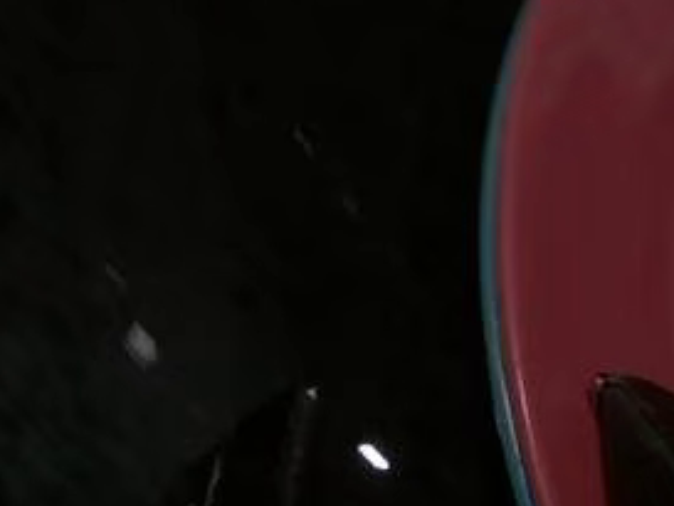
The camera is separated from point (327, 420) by 10.5 cm.
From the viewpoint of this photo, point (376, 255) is 11.9 cm away.
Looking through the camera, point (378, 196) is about 12.6 cm away.
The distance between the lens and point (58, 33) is 14.1 cm.
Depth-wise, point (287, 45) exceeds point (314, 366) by 3.8 cm.
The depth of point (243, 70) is 14.8 cm.
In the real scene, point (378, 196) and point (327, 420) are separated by 3.3 cm, point to point.
